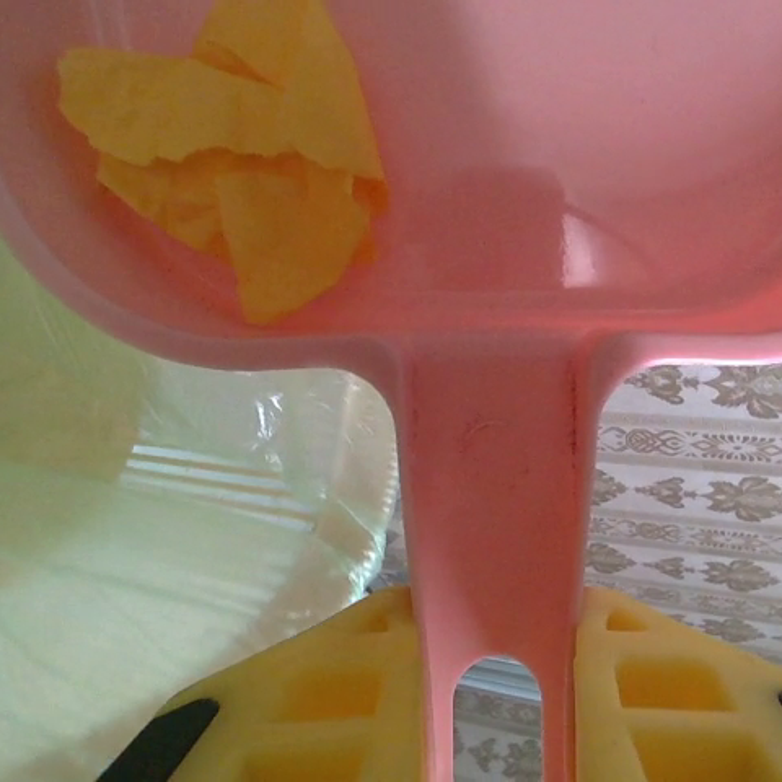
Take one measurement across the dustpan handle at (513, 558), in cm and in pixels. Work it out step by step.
Real size ≈ 2.1 cm
Edge pixels: (409, 558), (582, 558)
Size in the image = 582 − 409 = 173 px
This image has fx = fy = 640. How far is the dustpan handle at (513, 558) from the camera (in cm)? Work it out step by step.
Distance = focal length × real size ÷ size in the image = 640 × 2.1 ÷ 173 = 7.8 cm
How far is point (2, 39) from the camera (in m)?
0.084
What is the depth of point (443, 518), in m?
0.078
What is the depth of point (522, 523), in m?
0.078
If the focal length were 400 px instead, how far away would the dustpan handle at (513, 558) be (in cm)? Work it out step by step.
Distance = focal length × real size ÷ size in the image = 400 × 2.1 ÷ 173 = 4.9 cm
